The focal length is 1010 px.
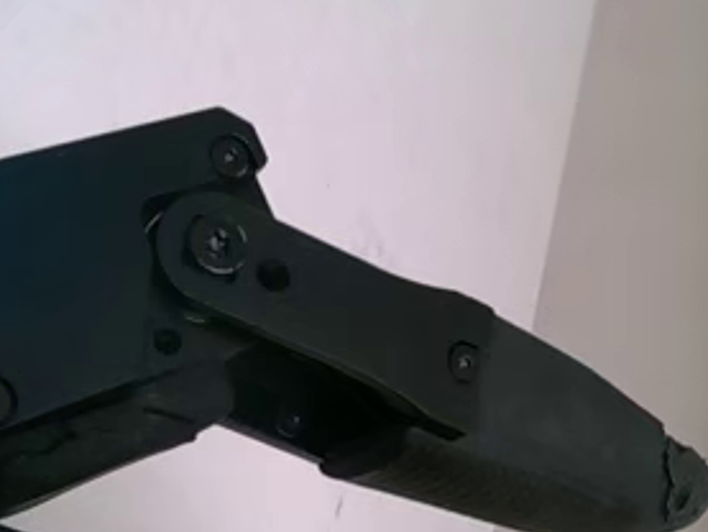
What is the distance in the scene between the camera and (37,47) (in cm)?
27.0

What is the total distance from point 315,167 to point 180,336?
0.317 meters

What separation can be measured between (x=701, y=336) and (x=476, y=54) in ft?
0.673

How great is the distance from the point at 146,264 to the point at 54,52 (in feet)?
0.687

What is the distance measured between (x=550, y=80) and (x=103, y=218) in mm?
594

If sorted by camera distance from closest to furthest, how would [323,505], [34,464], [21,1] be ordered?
1. [34,464]
2. [21,1]
3. [323,505]

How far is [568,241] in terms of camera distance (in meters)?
0.642

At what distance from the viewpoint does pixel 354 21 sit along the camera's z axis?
42.7 centimetres

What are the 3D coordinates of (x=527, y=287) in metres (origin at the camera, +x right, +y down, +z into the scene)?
(0.103, 0.014, 0.613)

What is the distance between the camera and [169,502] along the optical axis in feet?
1.037

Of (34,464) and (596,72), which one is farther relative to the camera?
(596,72)

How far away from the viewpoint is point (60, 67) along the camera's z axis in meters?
0.277

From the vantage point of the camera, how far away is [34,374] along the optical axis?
0.076m

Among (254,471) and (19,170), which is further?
(254,471)

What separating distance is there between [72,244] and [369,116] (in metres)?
0.363

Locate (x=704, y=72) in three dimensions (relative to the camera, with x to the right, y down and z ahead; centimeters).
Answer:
(21.9, -11.9, 66.6)

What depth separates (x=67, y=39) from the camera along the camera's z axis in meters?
0.281

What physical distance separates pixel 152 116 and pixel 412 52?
19.1cm

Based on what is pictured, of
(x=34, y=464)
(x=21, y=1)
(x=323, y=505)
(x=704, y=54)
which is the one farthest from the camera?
(x=704, y=54)

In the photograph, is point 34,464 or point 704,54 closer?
point 34,464

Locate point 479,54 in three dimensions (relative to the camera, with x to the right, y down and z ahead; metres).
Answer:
(0.064, -0.108, 0.544)

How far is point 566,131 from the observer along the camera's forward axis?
26.62 inches

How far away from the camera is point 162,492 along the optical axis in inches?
12.30
